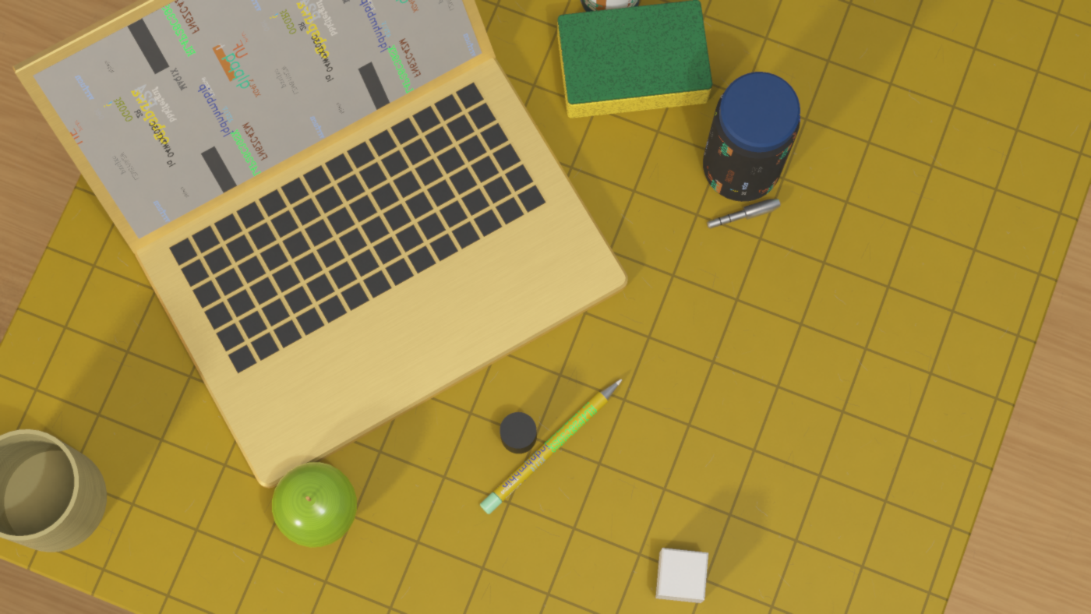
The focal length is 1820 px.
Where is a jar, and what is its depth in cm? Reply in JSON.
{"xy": [751, 136], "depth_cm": 125.9}
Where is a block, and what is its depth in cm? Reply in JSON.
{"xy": [682, 575], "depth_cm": 128.7}
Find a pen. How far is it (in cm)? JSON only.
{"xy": [548, 449], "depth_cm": 133.2}
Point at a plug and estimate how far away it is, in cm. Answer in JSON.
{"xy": [746, 213], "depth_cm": 137.3}
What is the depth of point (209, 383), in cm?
134.2
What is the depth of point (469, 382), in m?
1.35
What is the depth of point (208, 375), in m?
1.34
